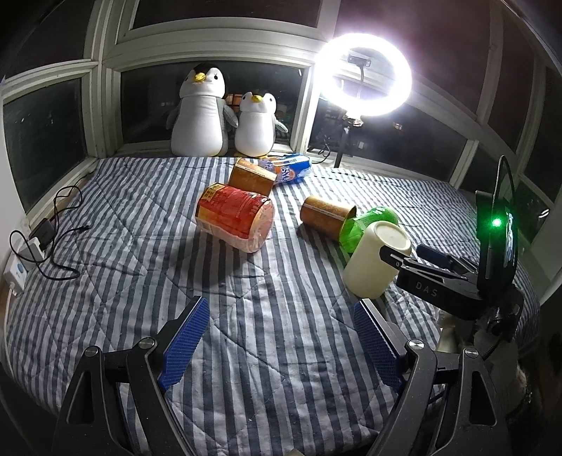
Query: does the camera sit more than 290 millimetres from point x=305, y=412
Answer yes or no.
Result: No.
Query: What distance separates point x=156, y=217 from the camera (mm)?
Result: Approximately 358 millimetres.
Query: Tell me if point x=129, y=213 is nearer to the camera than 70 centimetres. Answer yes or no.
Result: Yes.
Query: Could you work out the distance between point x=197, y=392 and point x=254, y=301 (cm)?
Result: Approximately 13.8 centimetres.
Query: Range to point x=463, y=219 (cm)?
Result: Approximately 56.9 centimetres.
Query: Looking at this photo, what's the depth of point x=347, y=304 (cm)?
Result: Approximately 29.1 centimetres.
